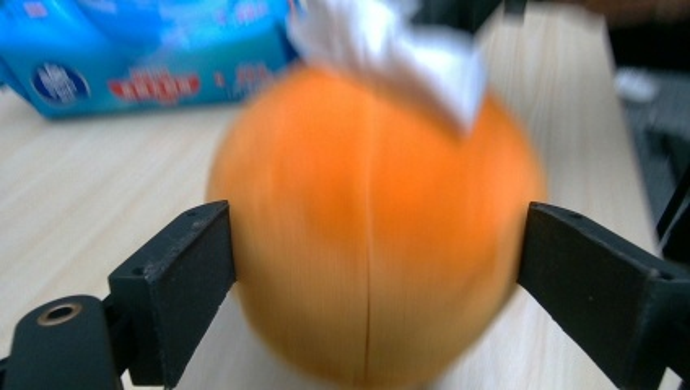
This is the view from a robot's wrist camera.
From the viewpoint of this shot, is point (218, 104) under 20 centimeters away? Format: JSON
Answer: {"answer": false}
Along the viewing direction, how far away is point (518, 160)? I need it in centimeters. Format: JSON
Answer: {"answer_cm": 9.0}
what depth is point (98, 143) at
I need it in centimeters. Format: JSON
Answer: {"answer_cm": 24.7}
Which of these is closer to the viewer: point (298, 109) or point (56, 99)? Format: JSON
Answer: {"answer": "point (298, 109)"}
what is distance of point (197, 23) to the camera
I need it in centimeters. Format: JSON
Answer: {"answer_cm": 23.4}
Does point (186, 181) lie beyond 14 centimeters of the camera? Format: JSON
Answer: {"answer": true}
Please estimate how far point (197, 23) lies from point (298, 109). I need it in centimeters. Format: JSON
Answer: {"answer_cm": 19.8}
